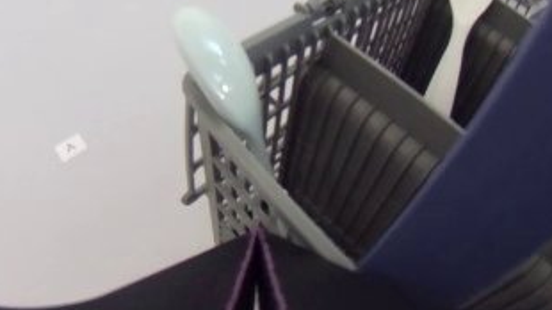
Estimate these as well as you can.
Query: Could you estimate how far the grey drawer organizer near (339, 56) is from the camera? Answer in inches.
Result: 5.3 in
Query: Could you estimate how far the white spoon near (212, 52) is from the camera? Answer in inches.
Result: 3.6 in
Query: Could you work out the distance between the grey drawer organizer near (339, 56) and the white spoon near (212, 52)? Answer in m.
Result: 0.059 m
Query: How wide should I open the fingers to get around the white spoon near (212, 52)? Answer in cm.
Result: 1.3 cm
